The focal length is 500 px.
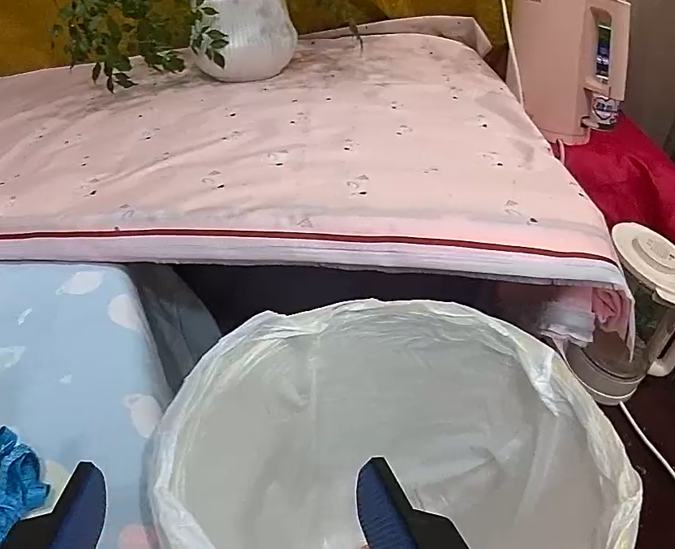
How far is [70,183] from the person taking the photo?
1.478 feet

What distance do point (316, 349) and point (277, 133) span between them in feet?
0.982

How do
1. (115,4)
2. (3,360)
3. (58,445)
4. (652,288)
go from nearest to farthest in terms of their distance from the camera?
(58,445), (3,360), (652,288), (115,4)

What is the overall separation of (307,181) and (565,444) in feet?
0.957

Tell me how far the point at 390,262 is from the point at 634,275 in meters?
0.358

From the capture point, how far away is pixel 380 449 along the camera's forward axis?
395 millimetres

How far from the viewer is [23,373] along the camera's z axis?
295mm

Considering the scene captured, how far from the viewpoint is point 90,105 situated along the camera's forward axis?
26.53 inches

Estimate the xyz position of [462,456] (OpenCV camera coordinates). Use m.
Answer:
(0.102, 0.136, 0.368)

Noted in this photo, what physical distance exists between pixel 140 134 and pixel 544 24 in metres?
0.573

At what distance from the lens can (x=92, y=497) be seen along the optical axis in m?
0.095

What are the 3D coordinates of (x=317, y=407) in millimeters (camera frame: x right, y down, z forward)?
(-13, 93, 348)

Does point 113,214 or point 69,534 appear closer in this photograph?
point 69,534

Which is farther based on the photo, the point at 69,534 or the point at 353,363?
the point at 353,363

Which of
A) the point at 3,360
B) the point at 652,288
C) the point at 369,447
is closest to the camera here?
the point at 3,360

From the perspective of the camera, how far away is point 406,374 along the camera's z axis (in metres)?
0.350

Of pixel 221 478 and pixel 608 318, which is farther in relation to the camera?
pixel 608 318

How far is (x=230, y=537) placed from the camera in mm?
287

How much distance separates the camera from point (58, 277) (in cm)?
38.5

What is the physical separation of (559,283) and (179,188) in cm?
32.4

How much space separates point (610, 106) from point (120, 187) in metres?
0.784

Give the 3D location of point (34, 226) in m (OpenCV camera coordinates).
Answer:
(-0.268, -0.051, 0.393)

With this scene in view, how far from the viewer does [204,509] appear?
24.8 cm
